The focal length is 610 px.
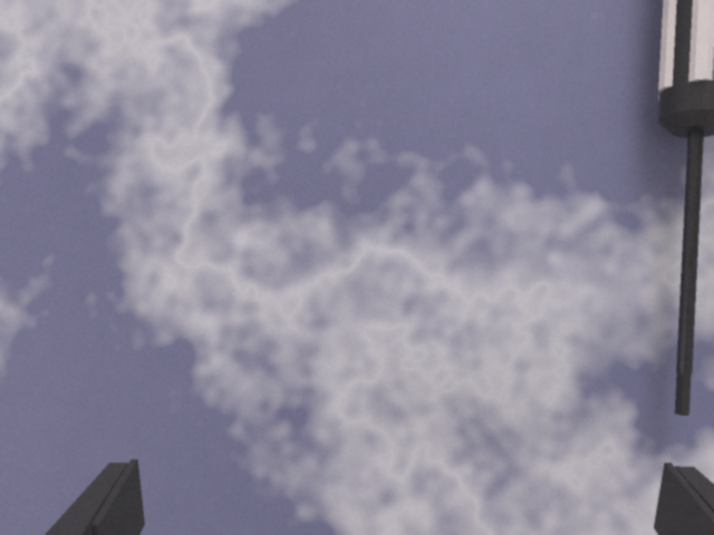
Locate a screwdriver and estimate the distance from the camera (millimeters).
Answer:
[693, 123], 148 millimeters

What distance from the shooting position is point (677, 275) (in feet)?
0.525

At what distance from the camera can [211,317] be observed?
0.544 feet

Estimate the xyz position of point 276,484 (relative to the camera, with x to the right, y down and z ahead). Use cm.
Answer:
(-2.1, 5.8, 16.2)

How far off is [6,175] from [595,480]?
0.589 feet

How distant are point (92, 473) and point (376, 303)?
0.293 ft

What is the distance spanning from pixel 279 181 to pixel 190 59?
4.3cm

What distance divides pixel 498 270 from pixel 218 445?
8.8 cm

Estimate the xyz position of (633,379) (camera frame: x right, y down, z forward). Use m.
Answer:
(0.072, 0.029, 0.159)

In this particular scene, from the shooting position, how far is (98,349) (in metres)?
0.167

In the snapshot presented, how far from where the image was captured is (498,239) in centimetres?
16.3

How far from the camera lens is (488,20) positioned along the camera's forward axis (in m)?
0.167

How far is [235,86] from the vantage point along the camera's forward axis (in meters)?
0.169

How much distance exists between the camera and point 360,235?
0.542ft

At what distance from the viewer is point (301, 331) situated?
6.47 inches
